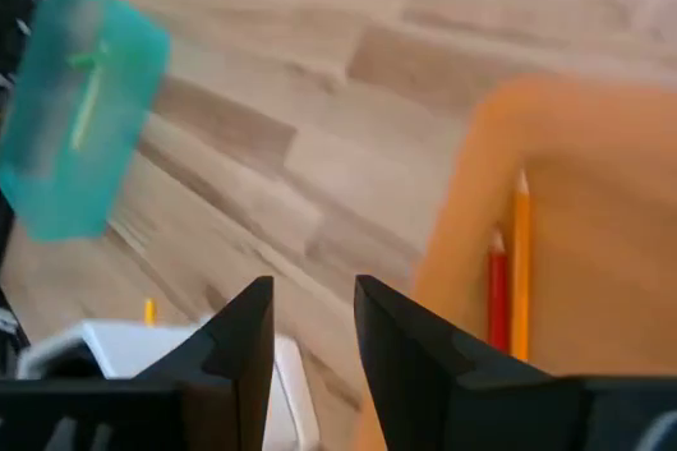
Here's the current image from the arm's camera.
Q1. How far would my fingertips travel in a straight line to get to the orange pencil seen at x=521, y=262?
[a] 6 in [b] 8 in [c] 4 in
A1. a

Q2. Should you shift left or right to be lined up with the red pencil seen at x=500, y=289?
[a] right [b] left
A2. a

Q3. How far forward of the tool tip is the red pencil seen at x=500, y=289, along the tool axis?
[a] 3 in [b] 2 in [c] 5 in [d] 8 in
A3. a

